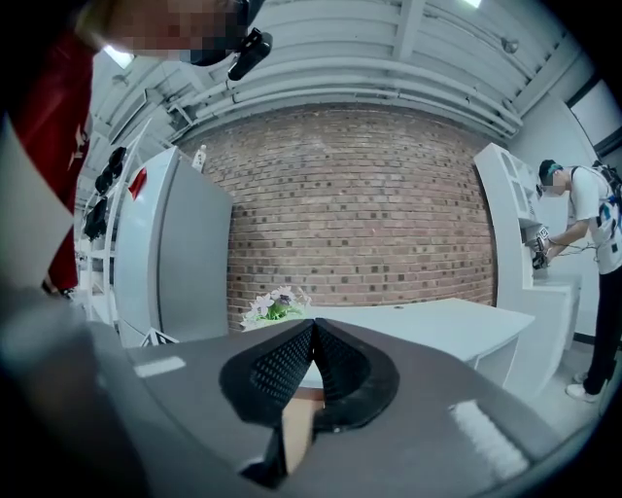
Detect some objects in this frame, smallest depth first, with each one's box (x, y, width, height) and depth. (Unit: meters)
1. white flower bouquet: [241, 286, 70, 45]; 0.474 m
2. white bottle: [192, 145, 14, 28]; 0.660 m

